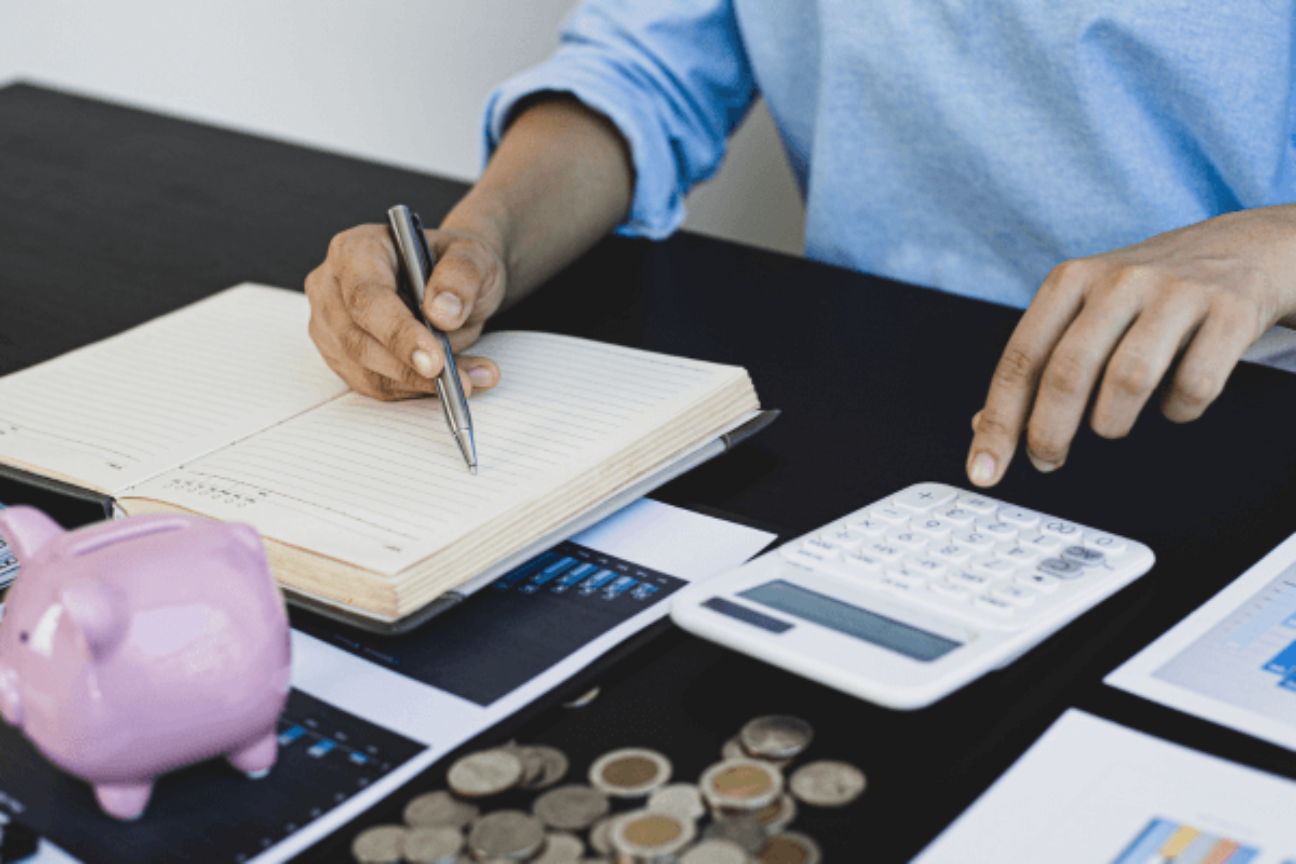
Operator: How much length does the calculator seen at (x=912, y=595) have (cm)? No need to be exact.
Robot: 16
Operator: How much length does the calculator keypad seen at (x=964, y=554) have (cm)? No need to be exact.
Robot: 11
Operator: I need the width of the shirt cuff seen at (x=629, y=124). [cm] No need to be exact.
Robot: 11
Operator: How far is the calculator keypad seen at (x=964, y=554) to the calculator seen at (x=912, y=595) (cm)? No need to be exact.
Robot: 3
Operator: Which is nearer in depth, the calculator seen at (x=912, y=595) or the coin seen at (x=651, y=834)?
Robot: coin
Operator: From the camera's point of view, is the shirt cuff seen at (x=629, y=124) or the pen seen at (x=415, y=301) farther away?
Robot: shirt cuff
